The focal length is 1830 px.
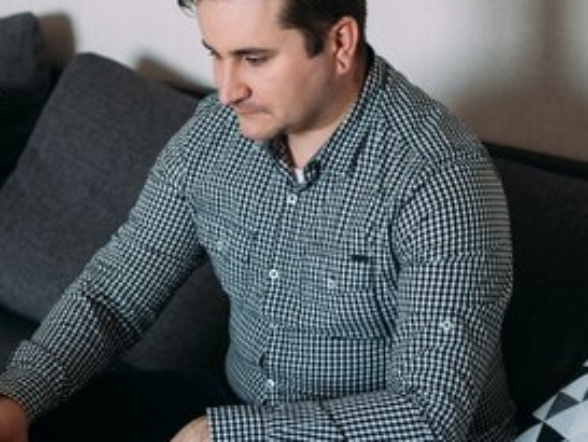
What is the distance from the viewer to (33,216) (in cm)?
294

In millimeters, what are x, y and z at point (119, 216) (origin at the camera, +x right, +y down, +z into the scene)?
(-272, -7, 2849)

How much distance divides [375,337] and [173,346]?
48 cm

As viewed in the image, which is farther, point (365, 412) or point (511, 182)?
point (511, 182)

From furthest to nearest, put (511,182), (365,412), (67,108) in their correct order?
(67,108) → (511,182) → (365,412)

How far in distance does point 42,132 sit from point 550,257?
0.97 metres

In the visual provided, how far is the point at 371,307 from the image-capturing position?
2.26 metres

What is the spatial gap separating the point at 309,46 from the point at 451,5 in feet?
2.26

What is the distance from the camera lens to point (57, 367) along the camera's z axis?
2289mm

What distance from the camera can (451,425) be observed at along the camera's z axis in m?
2.09

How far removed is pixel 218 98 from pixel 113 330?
333mm

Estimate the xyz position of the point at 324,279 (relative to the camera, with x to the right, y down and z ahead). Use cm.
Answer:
(4, 7, 228)

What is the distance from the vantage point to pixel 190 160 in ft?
7.95

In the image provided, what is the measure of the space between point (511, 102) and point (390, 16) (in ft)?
0.82

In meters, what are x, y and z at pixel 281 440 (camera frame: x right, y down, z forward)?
(-0.01, 0.25, 2.12)

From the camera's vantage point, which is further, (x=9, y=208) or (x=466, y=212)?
(x=9, y=208)

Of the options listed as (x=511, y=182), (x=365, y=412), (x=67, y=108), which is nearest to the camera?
(x=365, y=412)

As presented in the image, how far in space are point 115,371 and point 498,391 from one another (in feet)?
1.68

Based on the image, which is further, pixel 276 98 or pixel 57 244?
pixel 57 244

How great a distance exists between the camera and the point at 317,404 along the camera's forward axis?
2.15 m

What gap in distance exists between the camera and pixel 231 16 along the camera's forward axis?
218cm

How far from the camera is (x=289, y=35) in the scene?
2.19m

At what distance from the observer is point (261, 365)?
7.76ft
